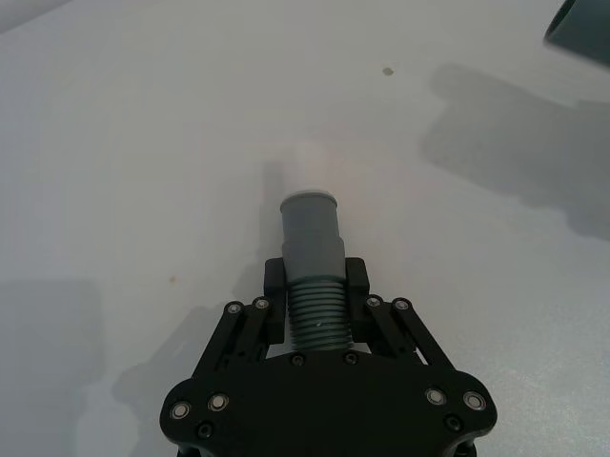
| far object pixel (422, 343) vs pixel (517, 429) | pixel (517, 429) |
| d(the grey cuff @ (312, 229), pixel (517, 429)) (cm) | 11.8 |
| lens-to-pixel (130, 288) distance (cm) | 18.3 |
